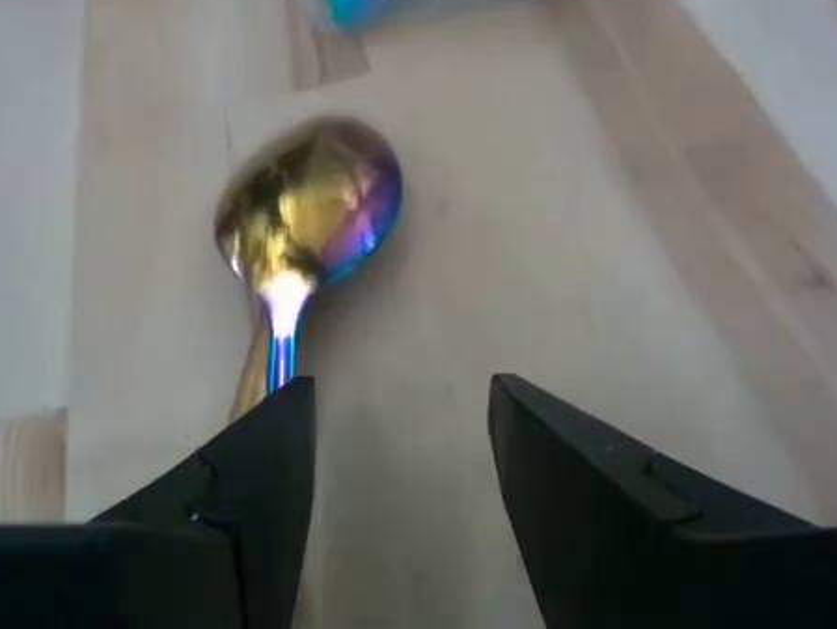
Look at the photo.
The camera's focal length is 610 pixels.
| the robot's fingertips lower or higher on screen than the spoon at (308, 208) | Lower |
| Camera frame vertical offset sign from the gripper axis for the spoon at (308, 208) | Up |
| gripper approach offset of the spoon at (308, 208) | 30 millimetres |
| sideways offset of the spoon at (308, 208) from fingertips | 20 millimetres left |
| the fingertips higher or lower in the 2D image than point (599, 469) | Higher |
